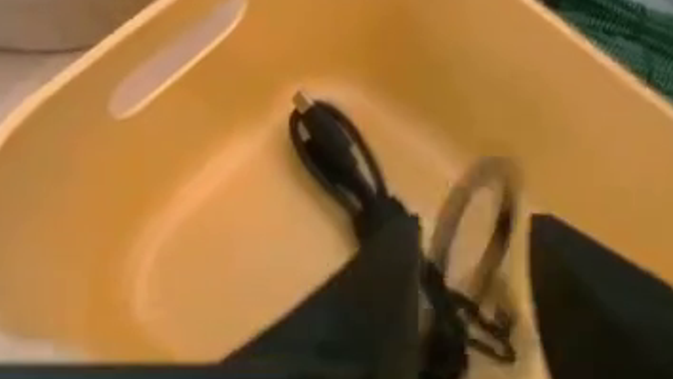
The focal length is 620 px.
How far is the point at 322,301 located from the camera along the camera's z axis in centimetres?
7.4

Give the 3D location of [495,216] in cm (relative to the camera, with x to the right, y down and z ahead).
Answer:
(5.8, 1.0, 22.1)

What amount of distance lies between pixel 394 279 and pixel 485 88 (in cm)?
12.9

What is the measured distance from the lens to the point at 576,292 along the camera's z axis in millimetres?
79

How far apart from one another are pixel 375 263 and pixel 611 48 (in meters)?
0.194

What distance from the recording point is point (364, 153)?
21.2cm

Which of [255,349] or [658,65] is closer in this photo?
[255,349]

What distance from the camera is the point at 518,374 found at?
0.206 metres

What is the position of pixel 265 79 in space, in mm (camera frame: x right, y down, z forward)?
(-23, -37, 210)

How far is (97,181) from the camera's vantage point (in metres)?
0.166

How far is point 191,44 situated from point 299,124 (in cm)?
5.1

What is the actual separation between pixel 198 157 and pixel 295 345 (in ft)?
0.495

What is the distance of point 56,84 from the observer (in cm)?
14.0

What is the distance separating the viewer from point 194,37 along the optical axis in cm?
17.5

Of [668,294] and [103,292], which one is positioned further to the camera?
[103,292]

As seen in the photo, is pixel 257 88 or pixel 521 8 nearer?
pixel 521 8

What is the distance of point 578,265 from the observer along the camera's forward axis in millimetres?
80
